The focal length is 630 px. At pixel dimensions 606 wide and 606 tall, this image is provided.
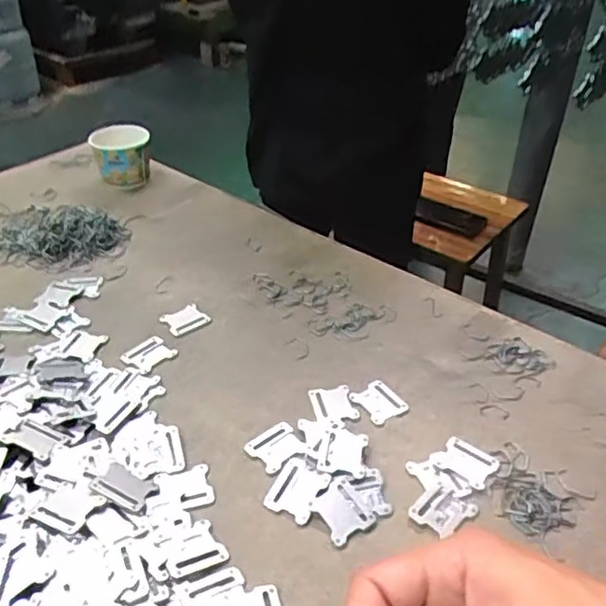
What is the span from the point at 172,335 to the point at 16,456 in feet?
0.739

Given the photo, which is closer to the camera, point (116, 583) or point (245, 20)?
point (116, 583)

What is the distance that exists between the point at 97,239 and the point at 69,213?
6.7 cm

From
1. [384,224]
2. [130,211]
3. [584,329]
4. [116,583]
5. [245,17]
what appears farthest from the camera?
[584,329]

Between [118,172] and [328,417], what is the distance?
59.7cm

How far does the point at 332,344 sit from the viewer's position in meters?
0.741

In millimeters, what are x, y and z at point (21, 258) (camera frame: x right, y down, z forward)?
(-383, -60, 865)

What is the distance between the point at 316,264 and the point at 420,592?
2.182ft

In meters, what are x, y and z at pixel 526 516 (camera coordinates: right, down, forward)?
(0.198, 0.189, 0.563)

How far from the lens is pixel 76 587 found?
0.477 m

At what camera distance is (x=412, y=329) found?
77.0cm

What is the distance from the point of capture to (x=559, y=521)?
1.835ft

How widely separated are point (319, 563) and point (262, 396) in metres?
0.202

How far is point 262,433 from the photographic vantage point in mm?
633

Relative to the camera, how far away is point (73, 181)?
3.490ft

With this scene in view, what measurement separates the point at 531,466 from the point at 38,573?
44.2cm

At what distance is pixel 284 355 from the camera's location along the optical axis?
732 millimetres

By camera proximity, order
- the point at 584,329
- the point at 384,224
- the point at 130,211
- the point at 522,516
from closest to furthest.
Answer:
1. the point at 522,516
2. the point at 130,211
3. the point at 384,224
4. the point at 584,329

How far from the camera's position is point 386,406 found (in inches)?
26.20

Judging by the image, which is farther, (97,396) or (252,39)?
(252,39)

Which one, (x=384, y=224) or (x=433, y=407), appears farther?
(x=384, y=224)

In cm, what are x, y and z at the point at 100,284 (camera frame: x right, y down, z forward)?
(-26.5, -2.4, 82.8)

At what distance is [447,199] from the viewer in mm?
1394
